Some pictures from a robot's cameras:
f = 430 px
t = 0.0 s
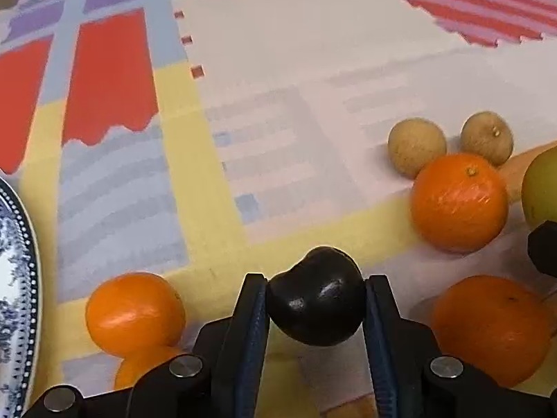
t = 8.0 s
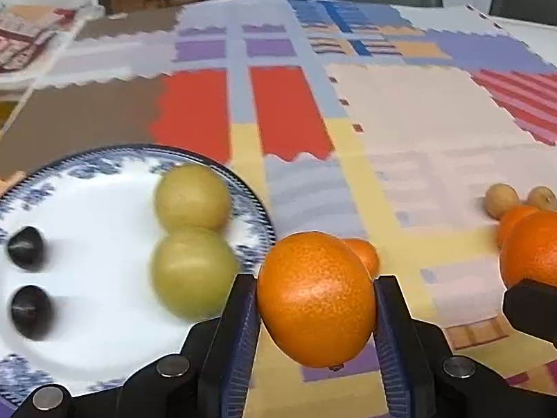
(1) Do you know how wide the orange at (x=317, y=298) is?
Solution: I'd estimate 1.3 inches.
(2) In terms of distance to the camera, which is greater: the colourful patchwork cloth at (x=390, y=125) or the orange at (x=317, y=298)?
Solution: It's the colourful patchwork cloth.
